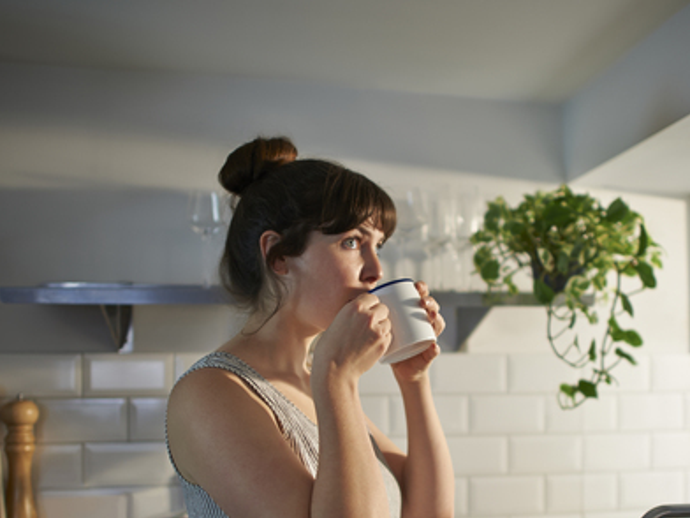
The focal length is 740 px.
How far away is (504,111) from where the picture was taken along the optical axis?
2.03 m

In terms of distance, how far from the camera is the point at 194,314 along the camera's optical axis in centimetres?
189

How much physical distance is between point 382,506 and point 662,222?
5.02 ft

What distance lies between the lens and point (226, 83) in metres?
1.95

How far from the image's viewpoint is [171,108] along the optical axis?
6.32ft

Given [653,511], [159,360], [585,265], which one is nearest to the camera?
[653,511]

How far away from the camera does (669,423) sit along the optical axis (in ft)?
6.41

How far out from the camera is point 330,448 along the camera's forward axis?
80cm

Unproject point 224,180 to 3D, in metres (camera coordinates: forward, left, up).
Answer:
(1.06, 0.17, 0.11)

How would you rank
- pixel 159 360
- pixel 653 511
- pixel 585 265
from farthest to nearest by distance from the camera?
pixel 159 360, pixel 585 265, pixel 653 511

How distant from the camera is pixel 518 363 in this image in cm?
192

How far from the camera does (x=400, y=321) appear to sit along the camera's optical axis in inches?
35.0

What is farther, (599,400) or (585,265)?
(599,400)

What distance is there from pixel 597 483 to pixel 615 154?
88cm

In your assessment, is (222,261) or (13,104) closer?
(222,261)

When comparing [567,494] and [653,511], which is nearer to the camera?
[653,511]

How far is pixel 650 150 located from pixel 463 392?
0.76 metres

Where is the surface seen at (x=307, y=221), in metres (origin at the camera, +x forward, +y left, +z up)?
(0.93, 0.05, 0.05)

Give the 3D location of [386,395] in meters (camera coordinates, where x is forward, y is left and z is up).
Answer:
(1.88, -0.11, -0.35)

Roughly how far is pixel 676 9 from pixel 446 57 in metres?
0.52

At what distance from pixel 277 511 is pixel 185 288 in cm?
86

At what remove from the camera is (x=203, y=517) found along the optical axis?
91cm

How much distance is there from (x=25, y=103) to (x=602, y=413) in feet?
5.52
